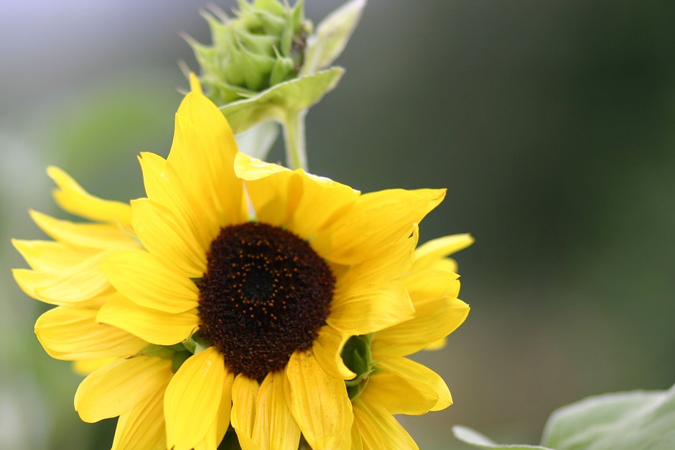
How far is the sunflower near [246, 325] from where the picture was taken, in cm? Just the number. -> 31.6
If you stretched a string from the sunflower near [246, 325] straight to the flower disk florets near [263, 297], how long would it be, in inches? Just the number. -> 0.4
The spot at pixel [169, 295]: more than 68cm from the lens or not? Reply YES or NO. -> NO
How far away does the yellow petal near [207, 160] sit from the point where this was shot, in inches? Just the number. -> 12.1
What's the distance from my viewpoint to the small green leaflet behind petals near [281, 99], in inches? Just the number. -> 12.4
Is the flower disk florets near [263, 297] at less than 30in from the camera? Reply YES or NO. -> YES
